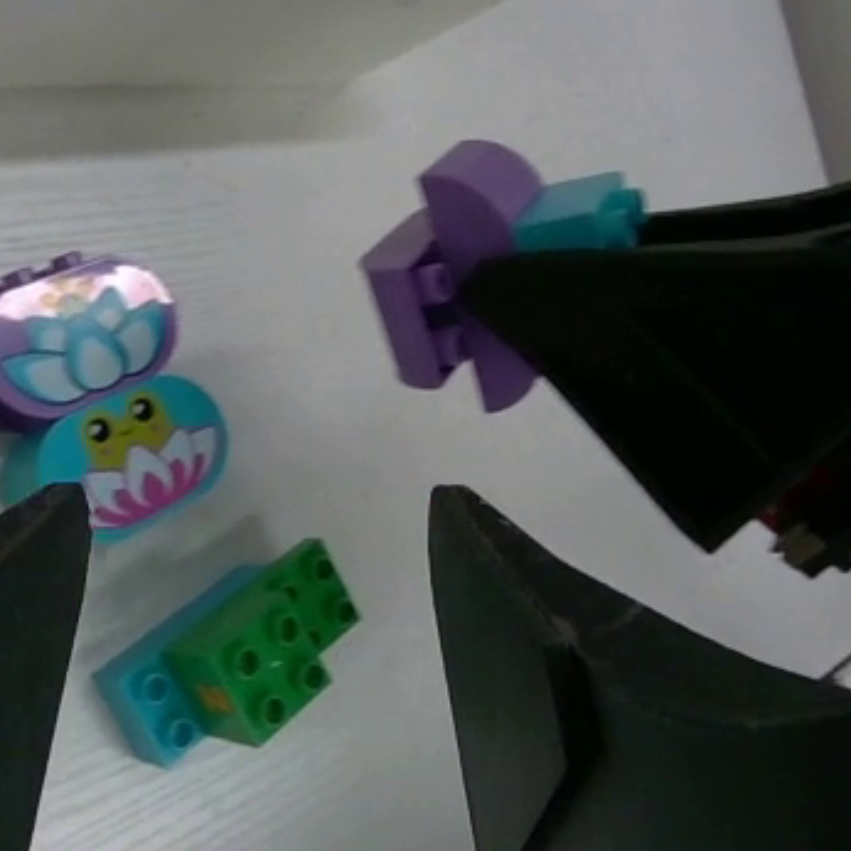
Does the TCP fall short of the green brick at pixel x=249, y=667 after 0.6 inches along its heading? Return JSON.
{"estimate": true}
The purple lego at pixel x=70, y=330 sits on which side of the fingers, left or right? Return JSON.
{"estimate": "left"}
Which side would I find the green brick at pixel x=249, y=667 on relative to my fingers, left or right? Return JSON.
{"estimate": "left"}
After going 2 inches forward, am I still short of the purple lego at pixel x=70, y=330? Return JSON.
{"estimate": true}
